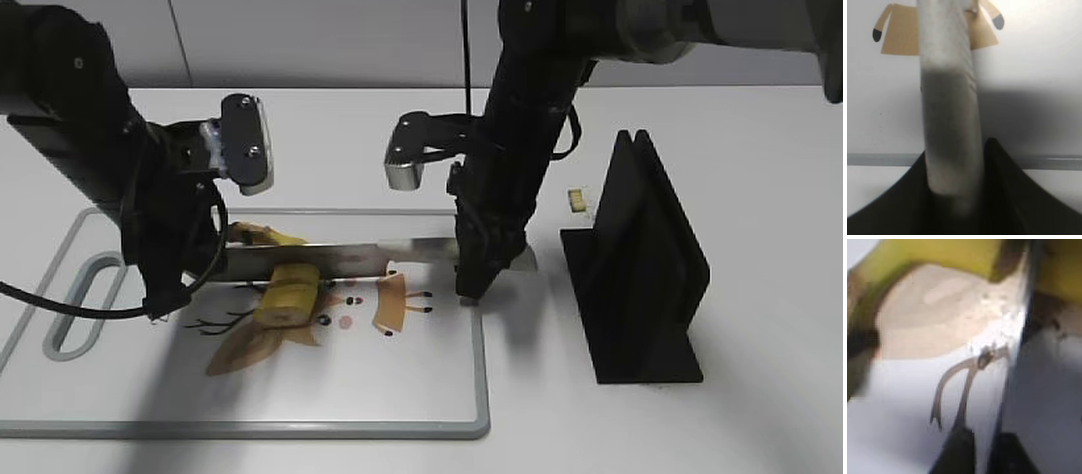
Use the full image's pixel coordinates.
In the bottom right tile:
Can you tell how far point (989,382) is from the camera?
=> It's roughly 14.9 cm from the lens.
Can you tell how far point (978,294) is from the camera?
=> It's roughly 14.6 cm from the lens.
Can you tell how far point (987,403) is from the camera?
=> It's roughly 15.0 cm from the lens.
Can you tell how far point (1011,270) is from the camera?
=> It's roughly 12.2 cm from the lens.
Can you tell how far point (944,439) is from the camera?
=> It's roughly 15.5 cm from the lens.
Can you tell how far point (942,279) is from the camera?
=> It's roughly 14.8 cm from the lens.
